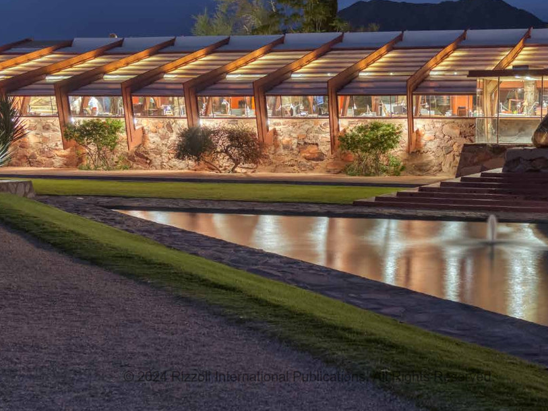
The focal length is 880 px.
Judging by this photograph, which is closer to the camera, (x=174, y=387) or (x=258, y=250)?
(x=174, y=387)

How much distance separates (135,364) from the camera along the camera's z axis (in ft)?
21.7

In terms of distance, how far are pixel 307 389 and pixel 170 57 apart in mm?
38181

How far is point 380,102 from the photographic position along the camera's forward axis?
34.2m

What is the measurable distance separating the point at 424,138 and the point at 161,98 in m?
11.4

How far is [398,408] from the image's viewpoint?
5.82 meters

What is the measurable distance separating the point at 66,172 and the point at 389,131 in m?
13.1

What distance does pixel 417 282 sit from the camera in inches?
462

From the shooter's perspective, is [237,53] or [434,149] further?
[237,53]

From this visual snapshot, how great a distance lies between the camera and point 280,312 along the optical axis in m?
8.59

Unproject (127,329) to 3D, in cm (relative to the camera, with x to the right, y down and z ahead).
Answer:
(-127, 108, 768)

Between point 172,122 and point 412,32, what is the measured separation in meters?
13.0

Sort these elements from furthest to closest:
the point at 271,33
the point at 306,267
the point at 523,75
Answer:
the point at 271,33, the point at 523,75, the point at 306,267

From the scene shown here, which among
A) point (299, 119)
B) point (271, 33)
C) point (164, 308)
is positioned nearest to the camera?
point (164, 308)

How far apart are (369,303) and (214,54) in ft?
112

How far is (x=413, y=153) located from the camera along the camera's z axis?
33347 millimetres

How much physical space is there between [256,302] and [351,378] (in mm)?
2719

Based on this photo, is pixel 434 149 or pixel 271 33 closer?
pixel 434 149

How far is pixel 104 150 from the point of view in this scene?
37.5m

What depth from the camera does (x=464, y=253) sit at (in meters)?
14.3

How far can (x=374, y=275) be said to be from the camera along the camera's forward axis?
12210mm

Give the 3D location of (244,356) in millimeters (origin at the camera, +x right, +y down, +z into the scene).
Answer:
(-232, 1189, 6927)

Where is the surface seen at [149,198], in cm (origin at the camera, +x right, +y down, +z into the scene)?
(-327, -19, 2337)
